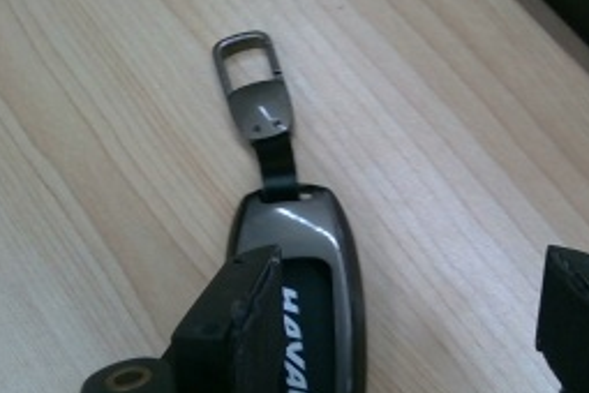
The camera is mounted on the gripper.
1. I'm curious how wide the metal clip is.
It's about 19 millimetres across.
